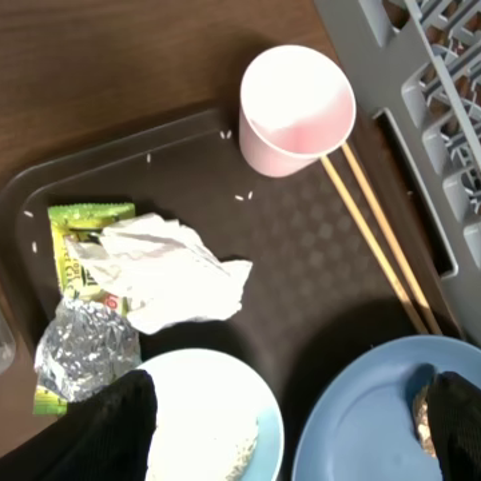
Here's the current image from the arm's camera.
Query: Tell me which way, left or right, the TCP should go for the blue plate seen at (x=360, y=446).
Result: In this image, the blue plate seen at (x=360, y=446) sits on the gripper's right.
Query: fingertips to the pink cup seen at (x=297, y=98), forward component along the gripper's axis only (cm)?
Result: Projected onto the approach axis, the distance from the fingertips to the pink cup seen at (x=297, y=98) comes to 26.3 centimeters.
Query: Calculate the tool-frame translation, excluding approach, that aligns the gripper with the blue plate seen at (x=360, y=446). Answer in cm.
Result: To center the blue plate seen at (x=360, y=446) on the tool axis, the gripper moves 5.1 centimeters to the right and 22.1 centimeters down.
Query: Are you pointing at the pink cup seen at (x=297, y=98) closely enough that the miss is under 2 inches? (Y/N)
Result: Y
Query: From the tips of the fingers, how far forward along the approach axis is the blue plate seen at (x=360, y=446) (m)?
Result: The gripper's remaining advance to be level with the blue plate seen at (x=360, y=446) is 0.162 meters.
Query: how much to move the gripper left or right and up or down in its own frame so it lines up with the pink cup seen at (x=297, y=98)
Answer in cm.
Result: In gripper coordinates, pointing the fingers straight at the pink cup seen at (x=297, y=98) calls for a shift of 0.1 centimeters to the right and 2.6 centimeters up.
